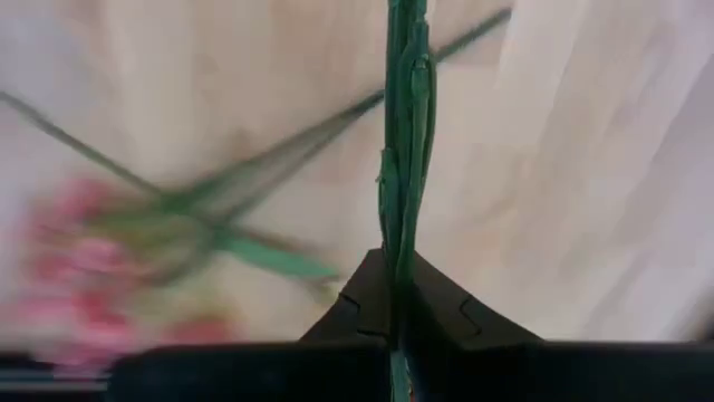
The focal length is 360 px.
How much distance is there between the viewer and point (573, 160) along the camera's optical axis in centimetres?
26.6

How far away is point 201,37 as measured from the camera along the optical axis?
20.9 centimetres

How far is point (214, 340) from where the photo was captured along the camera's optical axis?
336 mm

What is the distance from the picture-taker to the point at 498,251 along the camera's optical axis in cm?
30.5

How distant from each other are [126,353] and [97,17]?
292 mm

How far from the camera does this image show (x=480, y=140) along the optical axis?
0.253 metres

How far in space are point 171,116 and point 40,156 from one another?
96 mm

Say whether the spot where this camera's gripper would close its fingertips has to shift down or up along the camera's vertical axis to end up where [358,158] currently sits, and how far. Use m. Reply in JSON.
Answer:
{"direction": "up", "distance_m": 0.050}

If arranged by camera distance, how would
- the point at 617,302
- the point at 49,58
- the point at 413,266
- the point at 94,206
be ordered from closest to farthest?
1. the point at 413,266
2. the point at 49,58
3. the point at 94,206
4. the point at 617,302

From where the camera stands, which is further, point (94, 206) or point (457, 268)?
point (457, 268)

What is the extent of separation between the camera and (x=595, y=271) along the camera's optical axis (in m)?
0.325

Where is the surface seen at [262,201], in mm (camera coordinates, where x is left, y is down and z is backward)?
(71, -1, -266)

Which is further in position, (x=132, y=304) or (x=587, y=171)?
(x=132, y=304)

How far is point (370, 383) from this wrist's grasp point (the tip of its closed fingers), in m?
0.074

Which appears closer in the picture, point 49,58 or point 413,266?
point 413,266

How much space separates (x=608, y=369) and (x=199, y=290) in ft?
1.052

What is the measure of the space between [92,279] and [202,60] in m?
0.208

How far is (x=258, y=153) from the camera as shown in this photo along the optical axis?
247mm

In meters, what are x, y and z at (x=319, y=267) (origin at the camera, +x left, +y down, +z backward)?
(0.032, 0.053, -0.301)

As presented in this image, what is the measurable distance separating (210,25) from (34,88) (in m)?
0.117

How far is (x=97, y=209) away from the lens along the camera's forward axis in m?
0.259

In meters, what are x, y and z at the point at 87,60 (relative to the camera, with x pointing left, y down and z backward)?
(0.160, -0.084, -0.211)

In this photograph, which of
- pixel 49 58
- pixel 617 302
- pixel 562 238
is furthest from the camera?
pixel 617 302

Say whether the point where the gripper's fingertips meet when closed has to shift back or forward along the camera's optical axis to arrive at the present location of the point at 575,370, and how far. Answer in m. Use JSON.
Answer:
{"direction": "back", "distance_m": 0.074}

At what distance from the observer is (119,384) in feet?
0.115

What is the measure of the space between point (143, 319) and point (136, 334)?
0.021m

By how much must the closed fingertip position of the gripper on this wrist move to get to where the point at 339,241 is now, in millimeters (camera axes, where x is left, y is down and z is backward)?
(26, 12, -180)
